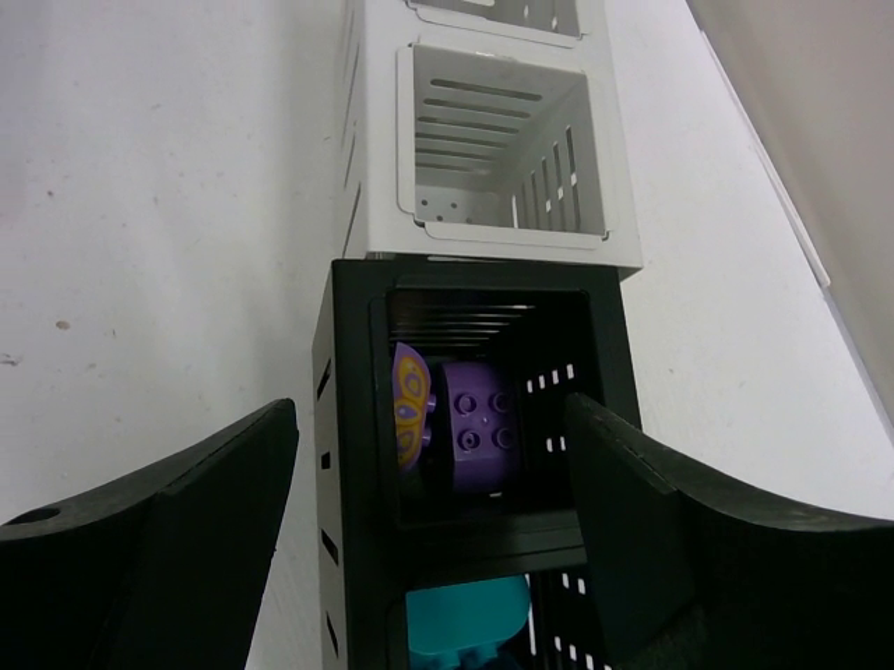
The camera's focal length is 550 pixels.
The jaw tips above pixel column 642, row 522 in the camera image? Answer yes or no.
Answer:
Yes.
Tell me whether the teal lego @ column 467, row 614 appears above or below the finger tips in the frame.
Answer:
Below.
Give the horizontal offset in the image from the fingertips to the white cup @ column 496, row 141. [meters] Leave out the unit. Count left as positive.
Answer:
-0.029
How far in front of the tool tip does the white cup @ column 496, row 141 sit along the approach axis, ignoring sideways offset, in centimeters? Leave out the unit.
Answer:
17.0
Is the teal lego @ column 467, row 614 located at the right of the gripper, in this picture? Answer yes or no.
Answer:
Yes.
